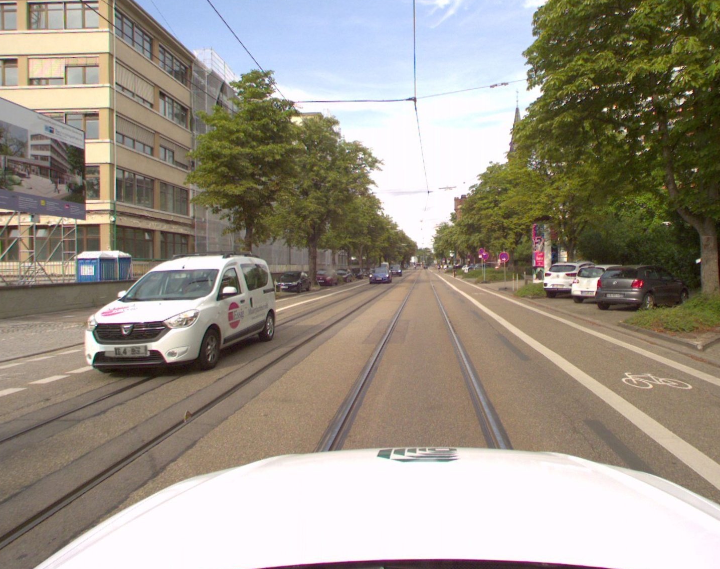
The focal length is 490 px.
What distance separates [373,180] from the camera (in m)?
35.9

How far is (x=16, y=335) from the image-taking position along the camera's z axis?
43.1 feet

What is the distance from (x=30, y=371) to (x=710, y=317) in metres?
13.4

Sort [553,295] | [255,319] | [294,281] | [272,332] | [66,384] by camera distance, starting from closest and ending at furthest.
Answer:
[66,384] → [255,319] → [272,332] → [553,295] → [294,281]

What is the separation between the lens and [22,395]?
651 centimetres

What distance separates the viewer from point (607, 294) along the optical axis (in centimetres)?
1475

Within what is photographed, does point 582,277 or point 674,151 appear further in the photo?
point 582,277

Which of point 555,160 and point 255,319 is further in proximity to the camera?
point 555,160

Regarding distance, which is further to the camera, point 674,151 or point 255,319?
point 674,151

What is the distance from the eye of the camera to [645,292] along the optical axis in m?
14.0

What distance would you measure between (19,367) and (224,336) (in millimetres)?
3609

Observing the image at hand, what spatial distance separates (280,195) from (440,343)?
16.9 metres

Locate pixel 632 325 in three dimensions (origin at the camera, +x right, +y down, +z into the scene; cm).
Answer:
(624, 93, 1053)

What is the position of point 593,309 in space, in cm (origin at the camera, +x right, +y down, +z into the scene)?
(774, 82, 1534)

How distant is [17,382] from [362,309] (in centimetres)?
1111

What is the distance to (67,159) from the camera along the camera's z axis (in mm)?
19418

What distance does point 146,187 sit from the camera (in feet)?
133

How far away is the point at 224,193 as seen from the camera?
23.1m

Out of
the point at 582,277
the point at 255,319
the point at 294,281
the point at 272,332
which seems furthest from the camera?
the point at 294,281

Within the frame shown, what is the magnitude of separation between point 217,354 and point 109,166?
107 feet

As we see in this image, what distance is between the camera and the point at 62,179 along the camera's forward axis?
62.9 ft

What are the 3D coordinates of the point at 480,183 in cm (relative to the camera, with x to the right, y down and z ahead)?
(1144, -937, 4441)

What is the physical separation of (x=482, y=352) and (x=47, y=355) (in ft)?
27.5
